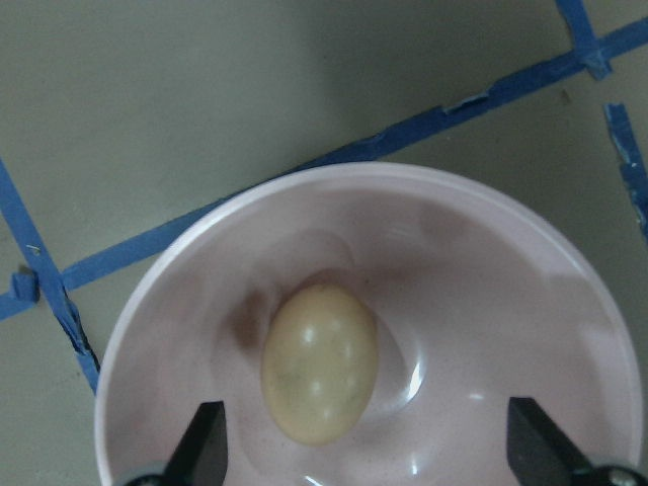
- Camera distance of the pink bowl at (x=486, y=263)? Tell me briefly.
- 17.3 cm.
- If I'm looking through this camera, how far away is the brown egg at (x=320, y=363)? Tell me briefly.
- Around 16.3 cm.
- Give the depth of pixel (x=582, y=177) relative to the camera. Tell me briefly.
- Depth: 19.1 cm.
- How distant is the pink bowl at (x=486, y=263) from the brown egg at (x=320, y=363)? Tell me briefly.
- Roughly 7.1 cm.
